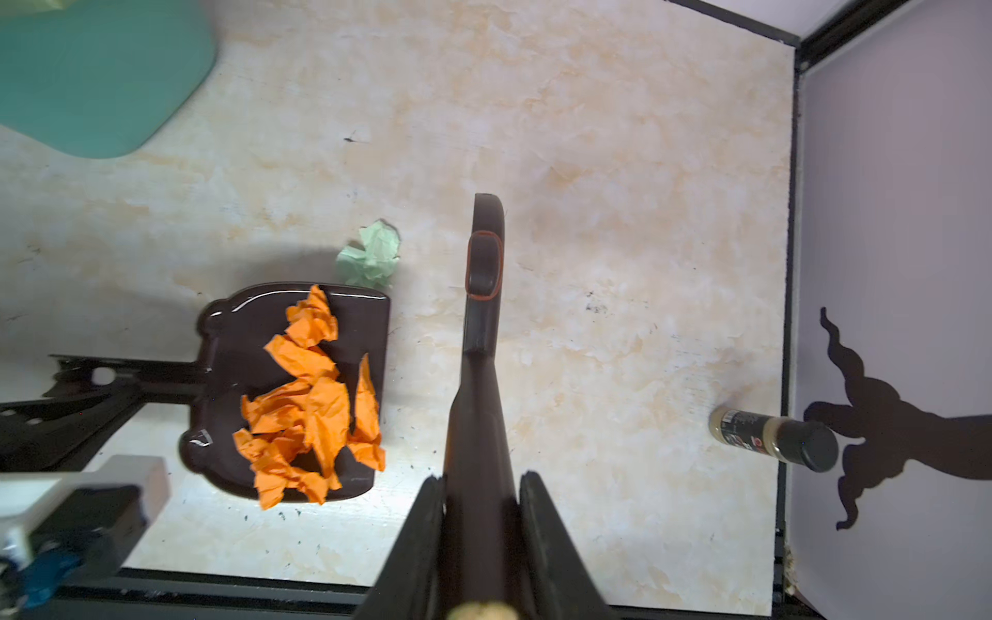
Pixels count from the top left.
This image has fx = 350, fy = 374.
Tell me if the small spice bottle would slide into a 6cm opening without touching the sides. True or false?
true
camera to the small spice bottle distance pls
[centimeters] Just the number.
31.4
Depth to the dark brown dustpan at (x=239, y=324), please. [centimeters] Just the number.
28.1
